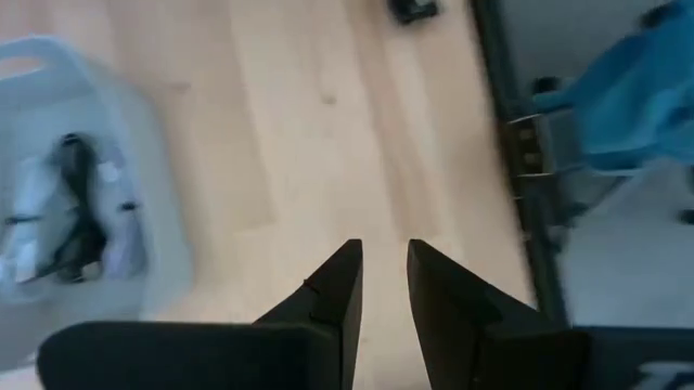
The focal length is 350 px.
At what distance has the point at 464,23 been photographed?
292 mm

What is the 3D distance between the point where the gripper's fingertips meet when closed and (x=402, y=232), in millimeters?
188

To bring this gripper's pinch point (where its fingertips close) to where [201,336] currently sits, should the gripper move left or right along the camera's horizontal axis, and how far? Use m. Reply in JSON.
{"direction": "left", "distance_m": 0.025}

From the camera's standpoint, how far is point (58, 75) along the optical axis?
24.1 centimetres

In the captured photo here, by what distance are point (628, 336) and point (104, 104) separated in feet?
1.157

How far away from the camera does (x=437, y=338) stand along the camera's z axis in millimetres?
76

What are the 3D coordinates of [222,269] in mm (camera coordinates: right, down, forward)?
(-107, 60, 296)

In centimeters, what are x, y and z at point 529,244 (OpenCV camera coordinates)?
(15.0, 3.9, 29.2)

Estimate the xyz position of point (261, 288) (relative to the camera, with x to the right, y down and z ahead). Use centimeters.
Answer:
(-7.4, 7.7, 29.5)

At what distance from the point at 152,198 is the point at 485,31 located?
290 mm

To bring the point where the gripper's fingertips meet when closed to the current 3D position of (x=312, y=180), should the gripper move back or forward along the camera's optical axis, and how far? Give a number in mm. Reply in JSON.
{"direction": "forward", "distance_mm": 184}

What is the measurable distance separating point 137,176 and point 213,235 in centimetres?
8.1

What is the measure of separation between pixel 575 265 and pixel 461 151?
0.440 feet

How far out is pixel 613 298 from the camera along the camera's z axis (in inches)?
11.44

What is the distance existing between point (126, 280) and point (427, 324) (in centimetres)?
29.8

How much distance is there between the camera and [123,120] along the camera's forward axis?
236mm

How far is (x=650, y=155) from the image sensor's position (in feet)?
0.791

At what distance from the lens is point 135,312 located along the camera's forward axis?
0.952 ft

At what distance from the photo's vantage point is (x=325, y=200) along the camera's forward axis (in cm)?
29.4

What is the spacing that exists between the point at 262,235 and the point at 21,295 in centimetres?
17.8

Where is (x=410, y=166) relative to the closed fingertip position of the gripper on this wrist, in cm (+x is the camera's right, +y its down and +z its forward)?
(4.0, -4.5, 18.4)

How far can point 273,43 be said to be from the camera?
0.962 feet
